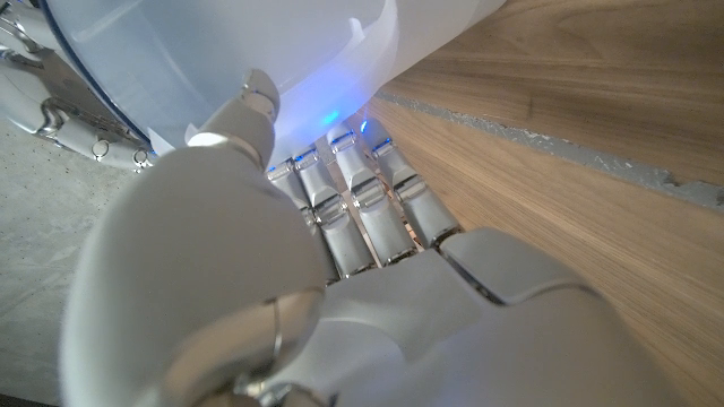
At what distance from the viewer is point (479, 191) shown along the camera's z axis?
1.310ft

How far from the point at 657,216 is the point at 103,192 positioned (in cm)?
119.0

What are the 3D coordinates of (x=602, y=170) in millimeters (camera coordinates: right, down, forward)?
(211, -31, 217)

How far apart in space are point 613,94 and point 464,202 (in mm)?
284

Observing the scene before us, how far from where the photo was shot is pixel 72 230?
2.664ft

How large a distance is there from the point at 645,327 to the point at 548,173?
175 millimetres

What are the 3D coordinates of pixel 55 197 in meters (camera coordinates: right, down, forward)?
(-0.896, -0.033, 0.757)

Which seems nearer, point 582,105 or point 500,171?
point 582,105

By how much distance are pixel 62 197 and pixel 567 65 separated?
1.19m

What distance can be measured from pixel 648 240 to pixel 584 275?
0.10m

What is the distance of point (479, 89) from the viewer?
0.29 metres

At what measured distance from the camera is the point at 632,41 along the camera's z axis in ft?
0.52

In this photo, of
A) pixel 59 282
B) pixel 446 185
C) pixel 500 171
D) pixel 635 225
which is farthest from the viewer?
pixel 59 282

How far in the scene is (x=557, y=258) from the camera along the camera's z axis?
0.32 m

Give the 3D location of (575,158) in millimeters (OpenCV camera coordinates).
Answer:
(201, -43, 233)

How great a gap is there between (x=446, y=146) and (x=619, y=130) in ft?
0.76

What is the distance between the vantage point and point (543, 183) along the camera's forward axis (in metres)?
0.28

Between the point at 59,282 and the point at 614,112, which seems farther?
the point at 59,282

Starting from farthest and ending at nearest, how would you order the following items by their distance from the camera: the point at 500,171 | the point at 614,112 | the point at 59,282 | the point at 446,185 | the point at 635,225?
the point at 59,282
the point at 446,185
the point at 500,171
the point at 635,225
the point at 614,112

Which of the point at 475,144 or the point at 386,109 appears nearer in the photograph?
the point at 475,144

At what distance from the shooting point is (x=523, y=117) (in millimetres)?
258

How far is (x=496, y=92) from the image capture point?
27.0 cm

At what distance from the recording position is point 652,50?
15.4cm
